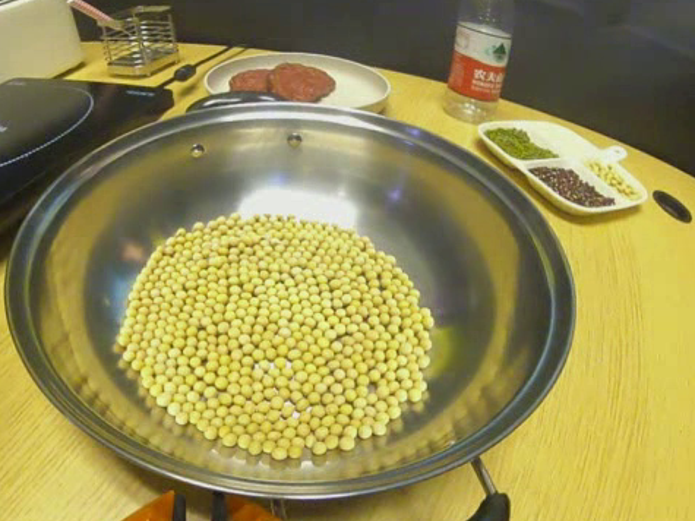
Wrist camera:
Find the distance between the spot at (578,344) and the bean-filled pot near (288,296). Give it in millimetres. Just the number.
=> 191
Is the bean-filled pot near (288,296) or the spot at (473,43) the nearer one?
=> bean-filled pot near (288,296)
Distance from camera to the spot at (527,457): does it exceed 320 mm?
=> No.
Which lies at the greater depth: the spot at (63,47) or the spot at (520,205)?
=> spot at (63,47)
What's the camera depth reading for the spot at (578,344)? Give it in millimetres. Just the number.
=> 277
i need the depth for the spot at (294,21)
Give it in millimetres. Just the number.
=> 620
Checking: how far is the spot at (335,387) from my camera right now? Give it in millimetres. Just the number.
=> 213
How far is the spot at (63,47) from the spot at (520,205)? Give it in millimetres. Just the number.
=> 631
